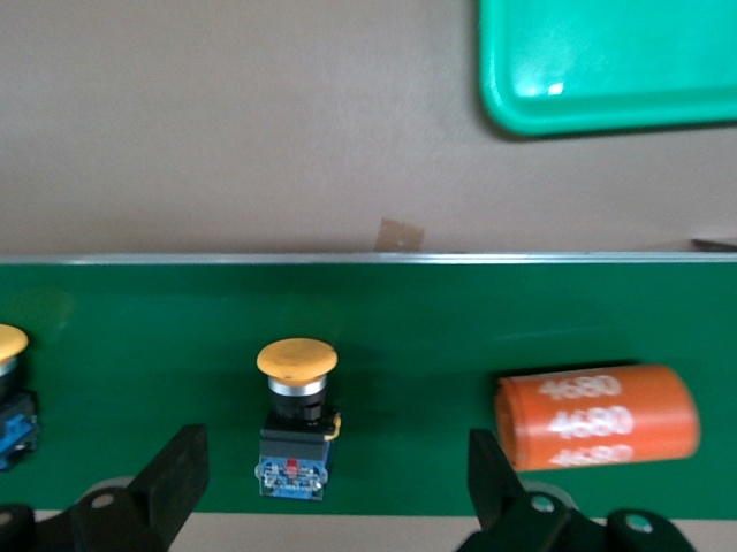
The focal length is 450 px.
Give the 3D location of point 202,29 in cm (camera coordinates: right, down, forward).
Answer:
(-10.2, -15.1, 26.7)

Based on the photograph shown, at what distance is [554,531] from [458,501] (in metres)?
0.168

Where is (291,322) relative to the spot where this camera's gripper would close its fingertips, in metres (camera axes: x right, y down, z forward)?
(-0.030, -0.037, 0.067)

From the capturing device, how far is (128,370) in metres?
0.238

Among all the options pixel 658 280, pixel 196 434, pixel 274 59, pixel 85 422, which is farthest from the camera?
pixel 274 59

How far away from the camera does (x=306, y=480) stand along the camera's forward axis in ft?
0.700

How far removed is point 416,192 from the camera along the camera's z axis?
283 millimetres

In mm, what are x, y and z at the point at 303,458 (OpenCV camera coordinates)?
(-32, 86, 211)

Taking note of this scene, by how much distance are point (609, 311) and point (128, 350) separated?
25.2 cm

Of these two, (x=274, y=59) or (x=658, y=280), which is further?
(x=274, y=59)

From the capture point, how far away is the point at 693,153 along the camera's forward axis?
0.273 meters

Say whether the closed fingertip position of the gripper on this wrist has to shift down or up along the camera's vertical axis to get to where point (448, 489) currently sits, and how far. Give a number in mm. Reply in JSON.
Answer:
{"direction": "down", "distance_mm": 58}

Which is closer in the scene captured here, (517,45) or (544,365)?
(544,365)

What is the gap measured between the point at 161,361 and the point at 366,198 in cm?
15.3

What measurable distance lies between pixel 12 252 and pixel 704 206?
1.496ft

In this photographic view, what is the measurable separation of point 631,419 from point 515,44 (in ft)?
0.707

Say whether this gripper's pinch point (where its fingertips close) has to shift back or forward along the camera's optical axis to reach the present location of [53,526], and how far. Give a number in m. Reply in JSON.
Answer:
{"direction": "back", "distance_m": 0.060}

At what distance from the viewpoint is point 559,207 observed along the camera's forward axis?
0.282 metres

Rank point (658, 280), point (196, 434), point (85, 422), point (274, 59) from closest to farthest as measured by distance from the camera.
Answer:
point (196, 434)
point (658, 280)
point (85, 422)
point (274, 59)

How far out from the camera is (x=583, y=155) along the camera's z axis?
0.275m

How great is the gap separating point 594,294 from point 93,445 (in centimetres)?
28.2

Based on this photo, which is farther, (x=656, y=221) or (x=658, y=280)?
(x=656, y=221)

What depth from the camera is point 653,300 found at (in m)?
0.223

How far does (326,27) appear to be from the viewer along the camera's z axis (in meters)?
0.264

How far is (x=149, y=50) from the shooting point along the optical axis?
0.270 metres

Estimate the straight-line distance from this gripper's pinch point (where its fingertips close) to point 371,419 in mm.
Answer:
78

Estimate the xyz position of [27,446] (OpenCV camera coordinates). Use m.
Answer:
(-0.187, 0.092, 0.239)
